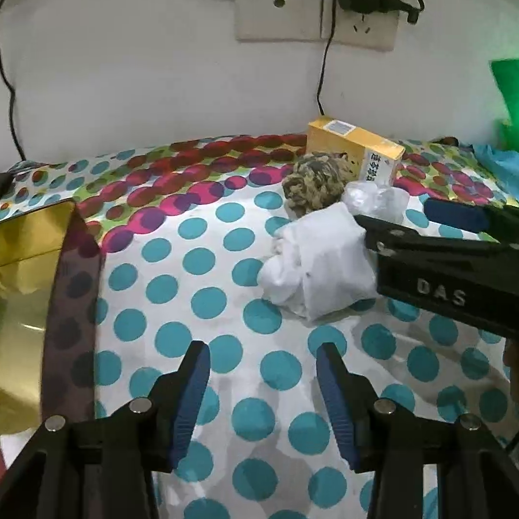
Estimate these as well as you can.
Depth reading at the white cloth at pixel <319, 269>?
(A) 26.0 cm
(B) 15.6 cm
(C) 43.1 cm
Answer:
B
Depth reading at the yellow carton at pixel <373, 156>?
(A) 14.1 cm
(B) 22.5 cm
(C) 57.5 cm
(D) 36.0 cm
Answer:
B
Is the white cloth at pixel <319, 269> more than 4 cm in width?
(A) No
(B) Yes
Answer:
B
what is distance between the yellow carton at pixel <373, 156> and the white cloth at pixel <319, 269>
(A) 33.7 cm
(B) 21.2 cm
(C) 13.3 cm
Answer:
C
